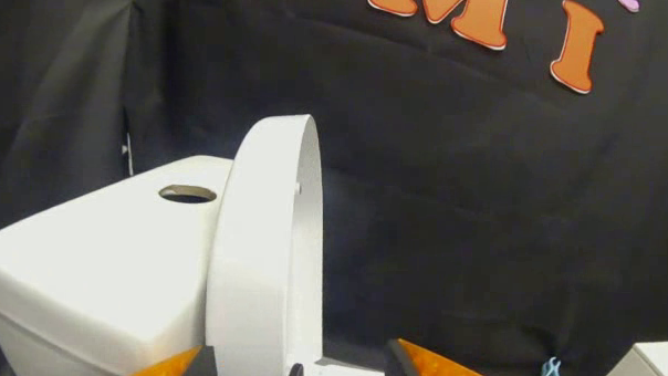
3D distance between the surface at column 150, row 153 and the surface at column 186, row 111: 20.4 cm.
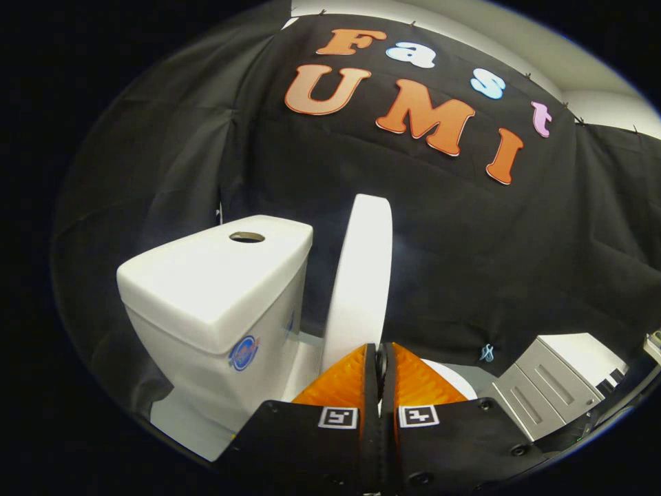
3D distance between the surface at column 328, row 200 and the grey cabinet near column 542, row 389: 117.3 cm.
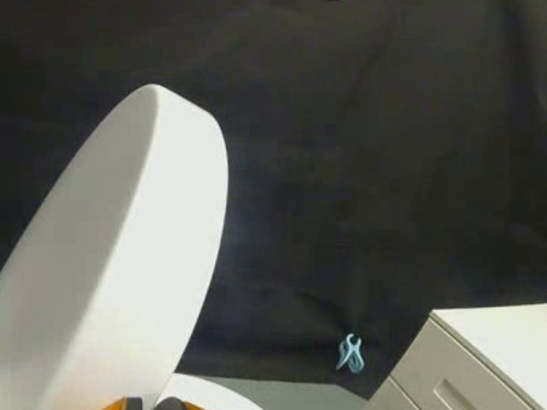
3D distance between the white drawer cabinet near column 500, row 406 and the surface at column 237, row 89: 89.4 cm.
